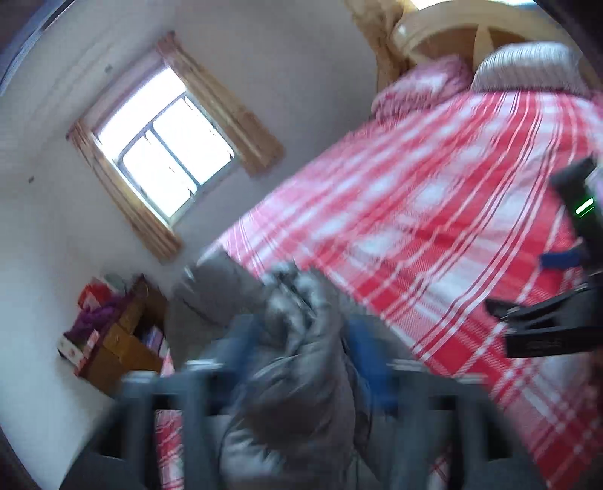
Prompt: Identify the one closer to the camera: the spot at x=435, y=204 or the spot at x=228, y=166.
Response: The spot at x=435, y=204 is closest.

Prompt: From where this photo was taken, how far away is the spot at x=384, y=278?
Response: Roughly 311 mm.

Prompt: Determine whether the spot at x=242, y=94 or the spot at x=432, y=191 is closer to the camera.
Response: Looks like the spot at x=432, y=191.

Prompt: How far would I have to move to get from the spot at x=432, y=191 to the spot at x=242, y=94 in a straight line?
Response: roughly 2034 mm

Prompt: Which is farther away in this picture, the spot at x=156, y=296 or the spot at x=332, y=193?
Response: The spot at x=156, y=296 is more distant.

